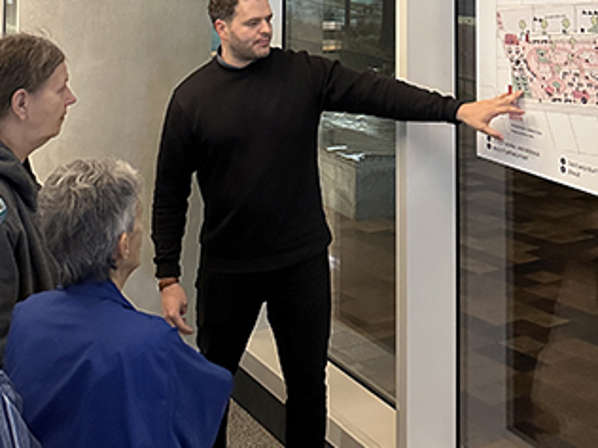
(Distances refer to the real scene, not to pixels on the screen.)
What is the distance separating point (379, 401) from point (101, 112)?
1778 mm

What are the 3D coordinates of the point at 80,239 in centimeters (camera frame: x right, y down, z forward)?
(-39, 3, 185)

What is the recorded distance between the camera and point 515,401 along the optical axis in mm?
3215

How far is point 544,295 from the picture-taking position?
3062 mm

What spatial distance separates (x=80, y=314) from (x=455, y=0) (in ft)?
6.27

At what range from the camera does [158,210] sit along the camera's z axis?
3.42 m

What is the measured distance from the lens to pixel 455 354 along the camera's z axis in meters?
3.44

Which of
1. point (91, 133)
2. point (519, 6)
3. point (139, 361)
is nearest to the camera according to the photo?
point (139, 361)

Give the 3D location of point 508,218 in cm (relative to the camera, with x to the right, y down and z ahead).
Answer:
(65, -2, 317)

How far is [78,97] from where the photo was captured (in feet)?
14.7

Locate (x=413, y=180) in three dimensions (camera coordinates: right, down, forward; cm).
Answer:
(37, -14, 332)

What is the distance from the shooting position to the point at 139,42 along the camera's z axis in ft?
15.0

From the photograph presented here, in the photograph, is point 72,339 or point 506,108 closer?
point 72,339

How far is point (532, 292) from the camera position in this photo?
10.2ft

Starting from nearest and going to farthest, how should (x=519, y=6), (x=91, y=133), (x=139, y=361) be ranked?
(x=139, y=361), (x=519, y=6), (x=91, y=133)

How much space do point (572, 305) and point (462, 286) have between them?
512mm

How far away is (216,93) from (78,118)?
1.43 metres

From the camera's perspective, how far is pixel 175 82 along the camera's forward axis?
4670 millimetres

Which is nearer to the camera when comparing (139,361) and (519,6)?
(139,361)

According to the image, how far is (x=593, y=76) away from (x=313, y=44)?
1975mm

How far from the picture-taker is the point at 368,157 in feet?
13.4

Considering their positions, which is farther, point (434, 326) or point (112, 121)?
point (112, 121)

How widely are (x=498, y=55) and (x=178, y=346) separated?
5.24 feet
